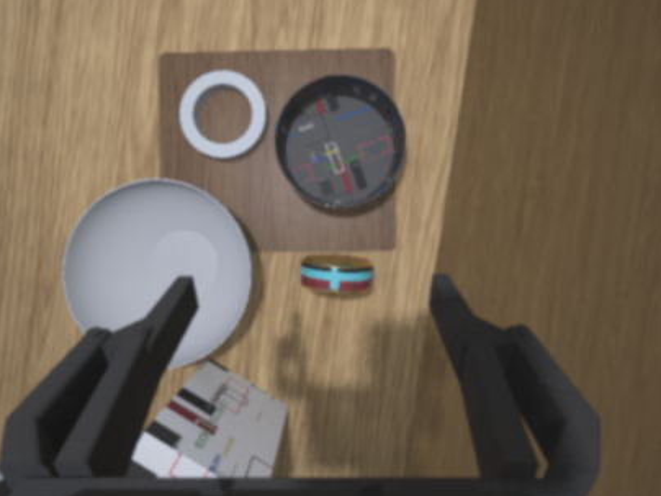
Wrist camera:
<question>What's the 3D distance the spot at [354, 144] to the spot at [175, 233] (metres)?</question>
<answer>0.26</answer>
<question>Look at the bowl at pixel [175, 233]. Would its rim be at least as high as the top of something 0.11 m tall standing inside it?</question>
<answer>No</answer>
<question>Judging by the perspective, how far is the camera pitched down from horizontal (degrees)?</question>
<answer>85</answer>
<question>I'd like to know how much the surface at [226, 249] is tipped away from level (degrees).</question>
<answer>32</answer>
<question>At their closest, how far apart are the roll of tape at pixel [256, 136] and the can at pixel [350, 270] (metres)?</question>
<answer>0.15</answer>
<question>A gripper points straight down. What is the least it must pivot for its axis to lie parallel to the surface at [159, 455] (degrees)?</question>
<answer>90</answer>
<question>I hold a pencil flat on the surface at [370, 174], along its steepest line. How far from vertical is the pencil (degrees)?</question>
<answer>90</answer>
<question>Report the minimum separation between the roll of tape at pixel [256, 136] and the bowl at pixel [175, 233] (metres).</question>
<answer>0.05</answer>
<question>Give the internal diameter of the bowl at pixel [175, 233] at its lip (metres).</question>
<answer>0.21</answer>
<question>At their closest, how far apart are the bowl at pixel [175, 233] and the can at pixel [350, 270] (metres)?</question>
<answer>0.06</answer>
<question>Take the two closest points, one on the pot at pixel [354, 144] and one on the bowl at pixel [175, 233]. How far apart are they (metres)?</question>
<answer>0.07</answer>
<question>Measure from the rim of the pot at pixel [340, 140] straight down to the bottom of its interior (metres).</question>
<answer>0.06</answer>
